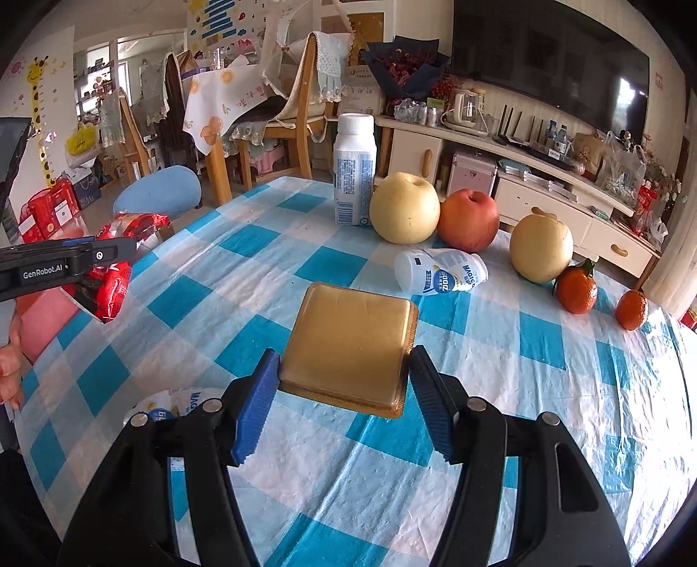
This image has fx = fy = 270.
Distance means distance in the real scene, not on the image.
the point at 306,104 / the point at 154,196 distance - 85.5 centimeters.
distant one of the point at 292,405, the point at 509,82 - The point at 509,82.
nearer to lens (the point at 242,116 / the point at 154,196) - The point at 154,196.
